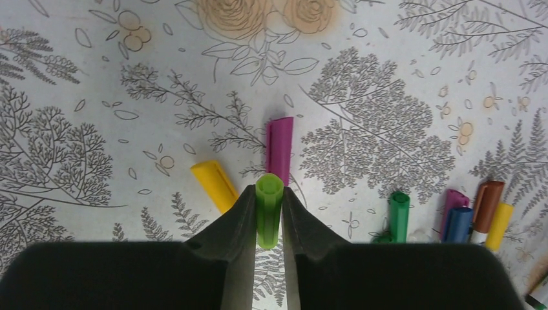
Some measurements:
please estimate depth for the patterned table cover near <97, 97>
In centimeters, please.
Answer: 13.6 cm from the camera.
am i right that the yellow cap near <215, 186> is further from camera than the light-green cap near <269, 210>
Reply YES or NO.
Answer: YES
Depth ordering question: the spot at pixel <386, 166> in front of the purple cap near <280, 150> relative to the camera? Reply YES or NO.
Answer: NO
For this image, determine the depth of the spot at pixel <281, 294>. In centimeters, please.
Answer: The depth is 19.8 cm.
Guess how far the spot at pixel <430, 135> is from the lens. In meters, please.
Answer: Its depth is about 0.190 m.
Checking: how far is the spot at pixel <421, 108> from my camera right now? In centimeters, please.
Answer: Approximately 18.3 cm.
